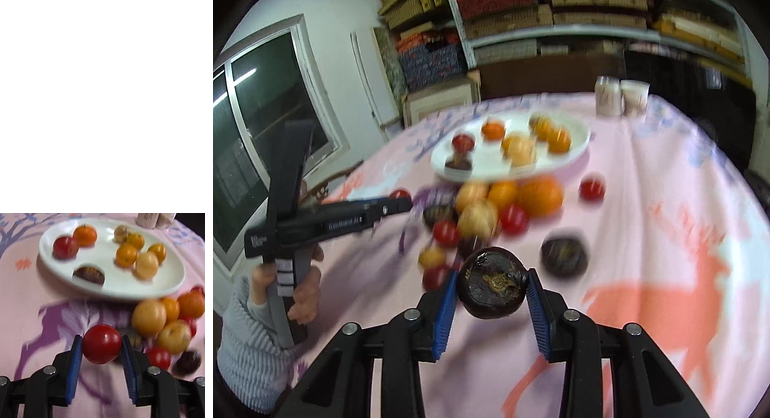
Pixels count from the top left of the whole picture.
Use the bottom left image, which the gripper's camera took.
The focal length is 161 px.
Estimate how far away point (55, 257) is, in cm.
24.8
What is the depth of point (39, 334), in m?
0.167
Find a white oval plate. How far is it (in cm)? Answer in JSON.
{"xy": [116, 285], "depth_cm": 23.1}
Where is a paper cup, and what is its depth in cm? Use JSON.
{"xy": [167, 217], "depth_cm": 44.6}
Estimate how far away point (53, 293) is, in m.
0.212
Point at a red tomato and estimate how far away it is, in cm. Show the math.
Location: (102, 344)
Endpoints: (82, 344), (121, 344)
Size in pixels = 121 − 82 = 39 px
True size ≈ 2.9 cm
Distance = focal length × true size / size in pixels = 161 × 2.9 / 39 = 12.0 cm
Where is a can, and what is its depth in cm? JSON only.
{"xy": [148, 213], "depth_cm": 42.8}
